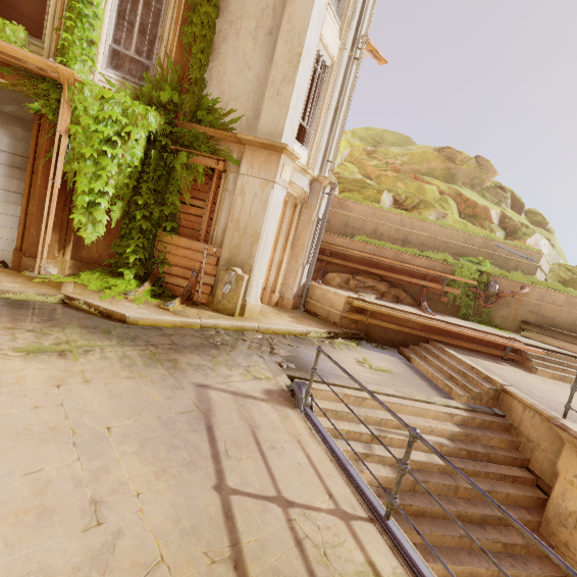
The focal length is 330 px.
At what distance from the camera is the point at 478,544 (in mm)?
2349

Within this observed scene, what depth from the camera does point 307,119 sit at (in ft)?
35.0

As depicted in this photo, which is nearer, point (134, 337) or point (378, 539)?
point (378, 539)

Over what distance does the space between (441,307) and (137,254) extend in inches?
428

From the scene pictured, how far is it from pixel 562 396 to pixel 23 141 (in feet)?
45.1

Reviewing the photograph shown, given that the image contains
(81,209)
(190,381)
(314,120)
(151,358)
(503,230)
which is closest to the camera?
(190,381)

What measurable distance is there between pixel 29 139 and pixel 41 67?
5.11ft

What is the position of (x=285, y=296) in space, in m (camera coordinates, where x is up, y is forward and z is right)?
(-0.26, 11.18, -0.07)

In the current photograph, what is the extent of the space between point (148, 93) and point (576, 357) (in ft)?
47.8

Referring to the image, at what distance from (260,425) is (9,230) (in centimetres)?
769

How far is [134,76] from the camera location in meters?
12.8

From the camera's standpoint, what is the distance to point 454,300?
41.2ft

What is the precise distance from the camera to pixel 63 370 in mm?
4493

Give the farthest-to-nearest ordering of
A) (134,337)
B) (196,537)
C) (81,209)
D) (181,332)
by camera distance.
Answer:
(81,209) → (181,332) → (134,337) → (196,537)

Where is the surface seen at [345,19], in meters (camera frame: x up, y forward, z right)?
(8.13, 9.78, 1.73)

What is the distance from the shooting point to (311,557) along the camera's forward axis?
8.75ft

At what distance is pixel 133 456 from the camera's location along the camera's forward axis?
3.29 m

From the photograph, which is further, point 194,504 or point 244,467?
point 244,467

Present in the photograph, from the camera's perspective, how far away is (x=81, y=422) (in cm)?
358

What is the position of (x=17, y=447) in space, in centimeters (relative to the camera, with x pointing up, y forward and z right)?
(-145, 307, -247)

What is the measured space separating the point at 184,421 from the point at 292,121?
7.54m

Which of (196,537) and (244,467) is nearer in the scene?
(196,537)

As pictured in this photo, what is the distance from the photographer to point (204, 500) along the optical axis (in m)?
2.97
